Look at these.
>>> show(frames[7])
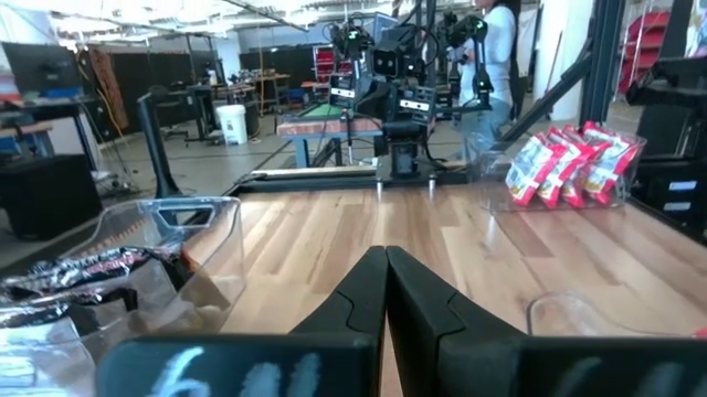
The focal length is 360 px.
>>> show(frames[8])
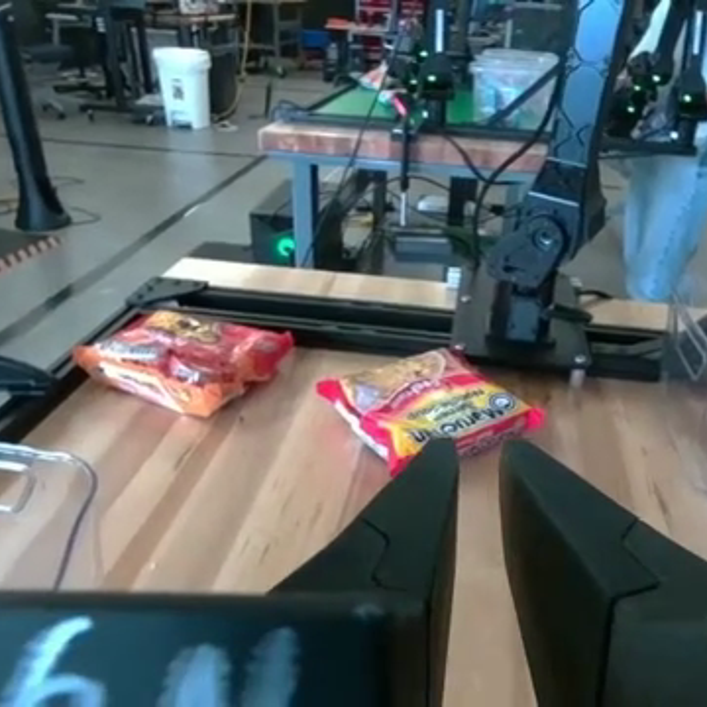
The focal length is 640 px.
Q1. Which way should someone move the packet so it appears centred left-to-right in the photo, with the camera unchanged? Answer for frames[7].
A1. left

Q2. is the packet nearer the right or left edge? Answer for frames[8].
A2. left

